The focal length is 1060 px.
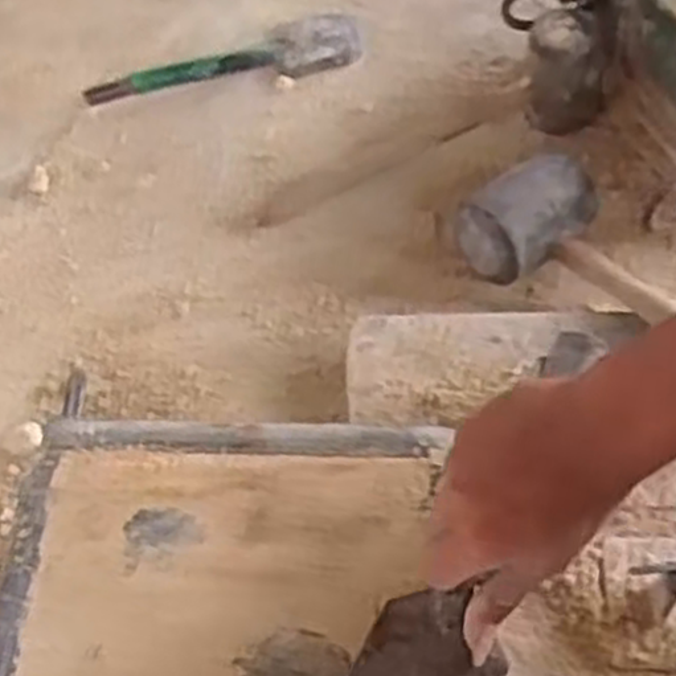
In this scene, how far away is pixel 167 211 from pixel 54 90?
0.19 metres

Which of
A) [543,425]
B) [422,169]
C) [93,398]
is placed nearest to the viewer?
[543,425]

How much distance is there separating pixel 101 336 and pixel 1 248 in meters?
0.14

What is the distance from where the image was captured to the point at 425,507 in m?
0.56

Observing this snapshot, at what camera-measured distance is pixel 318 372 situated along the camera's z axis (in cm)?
75.2

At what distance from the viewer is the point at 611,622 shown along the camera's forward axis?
2.091 feet

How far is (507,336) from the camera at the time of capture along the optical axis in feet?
2.42

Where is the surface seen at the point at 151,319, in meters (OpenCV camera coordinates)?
(-0.136, -0.013, 0.788)

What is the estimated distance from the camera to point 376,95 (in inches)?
35.59

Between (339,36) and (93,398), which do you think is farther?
(339,36)

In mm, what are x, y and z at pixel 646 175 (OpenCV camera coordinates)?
(245, -128, 847)

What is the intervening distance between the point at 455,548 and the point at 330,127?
0.49m

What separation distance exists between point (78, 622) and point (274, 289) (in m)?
0.33

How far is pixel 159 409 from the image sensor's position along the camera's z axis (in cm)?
74.4

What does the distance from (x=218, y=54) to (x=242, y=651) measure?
571 mm

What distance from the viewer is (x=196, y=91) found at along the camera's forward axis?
915mm

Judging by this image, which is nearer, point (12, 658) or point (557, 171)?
point (12, 658)

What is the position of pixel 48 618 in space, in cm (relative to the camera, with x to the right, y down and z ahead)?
(-14.8, 14.3, 53.7)

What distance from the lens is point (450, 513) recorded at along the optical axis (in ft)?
1.58

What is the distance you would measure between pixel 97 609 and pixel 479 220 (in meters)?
0.38

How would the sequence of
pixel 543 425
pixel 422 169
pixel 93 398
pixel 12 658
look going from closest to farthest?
pixel 543 425 < pixel 12 658 < pixel 93 398 < pixel 422 169

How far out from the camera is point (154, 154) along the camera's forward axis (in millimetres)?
887
